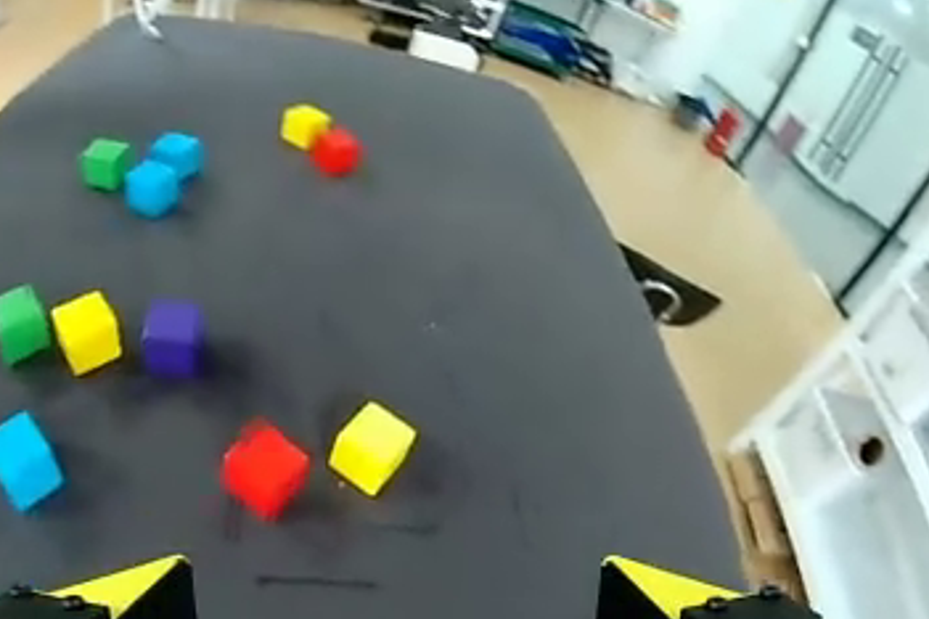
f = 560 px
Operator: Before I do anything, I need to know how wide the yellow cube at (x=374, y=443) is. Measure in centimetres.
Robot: 3.3
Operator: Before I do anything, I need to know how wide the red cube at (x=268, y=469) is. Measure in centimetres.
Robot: 3.6
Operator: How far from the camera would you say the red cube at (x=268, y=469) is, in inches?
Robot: 9.9
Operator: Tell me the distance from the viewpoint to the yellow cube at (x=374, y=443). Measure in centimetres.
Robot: 27.9
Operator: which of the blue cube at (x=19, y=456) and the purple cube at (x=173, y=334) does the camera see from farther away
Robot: purple cube
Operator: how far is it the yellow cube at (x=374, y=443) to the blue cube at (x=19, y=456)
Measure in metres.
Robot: 0.176
